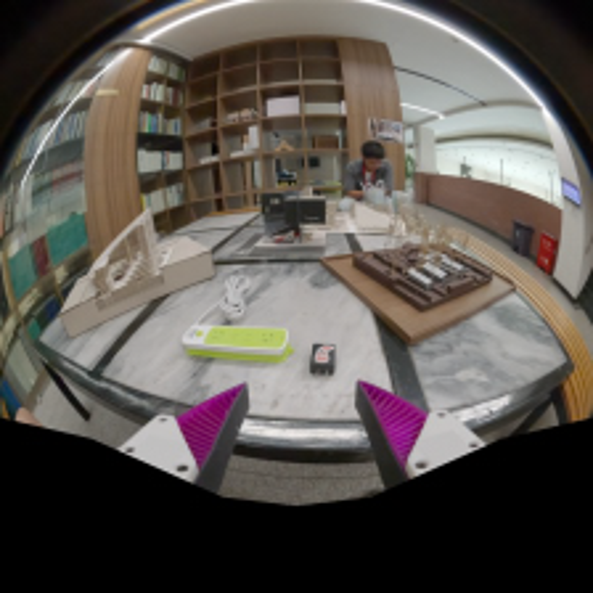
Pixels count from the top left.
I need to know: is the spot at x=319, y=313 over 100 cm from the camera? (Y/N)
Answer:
N
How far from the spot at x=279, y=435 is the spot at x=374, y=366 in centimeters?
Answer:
distance from the spot at x=374, y=366 to the spot at x=279, y=435 is roughly 19.0 cm
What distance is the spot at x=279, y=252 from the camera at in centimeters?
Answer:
The depth of the spot at x=279, y=252 is 84.6 cm.
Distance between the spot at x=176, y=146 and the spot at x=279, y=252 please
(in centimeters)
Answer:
The vector from the spot at x=176, y=146 to the spot at x=279, y=252 has a length of 310.3 cm.
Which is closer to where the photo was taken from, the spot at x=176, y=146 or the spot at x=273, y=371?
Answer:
For the spot at x=176, y=146 versus the spot at x=273, y=371, closer to the camera is the spot at x=273, y=371.
